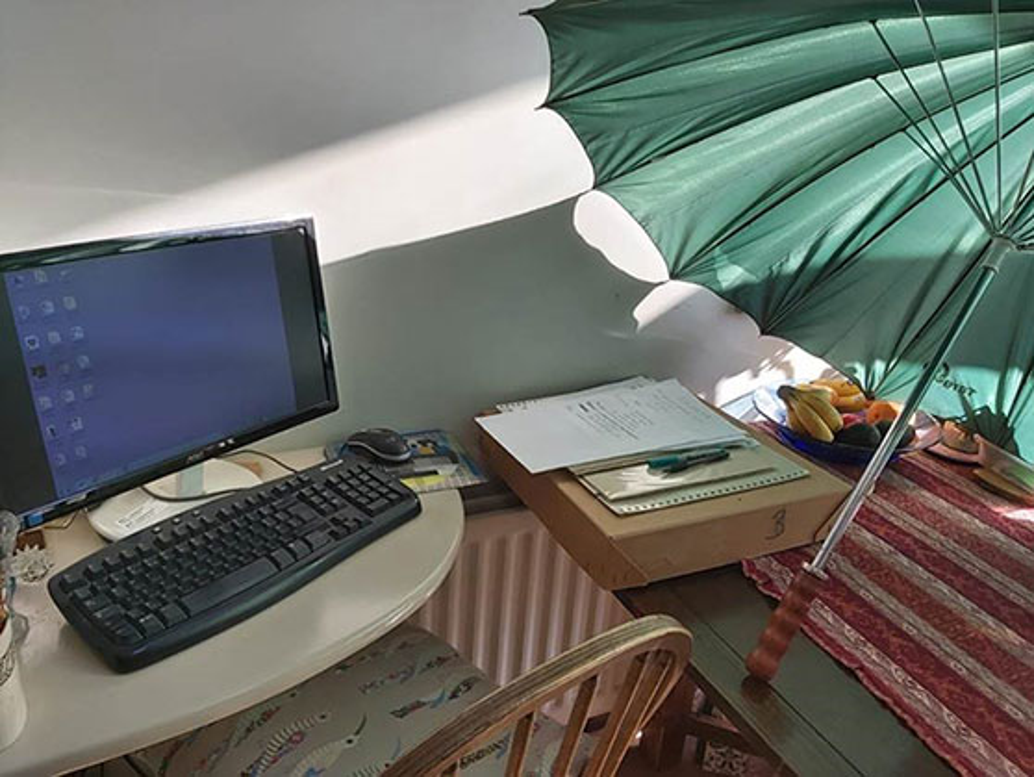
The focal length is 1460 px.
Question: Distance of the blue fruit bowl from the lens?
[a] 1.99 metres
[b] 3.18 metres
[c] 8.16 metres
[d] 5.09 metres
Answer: [a]

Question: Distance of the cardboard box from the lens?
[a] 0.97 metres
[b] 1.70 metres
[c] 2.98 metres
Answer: [b]

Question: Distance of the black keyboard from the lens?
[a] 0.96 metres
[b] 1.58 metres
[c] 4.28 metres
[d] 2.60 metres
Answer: [b]

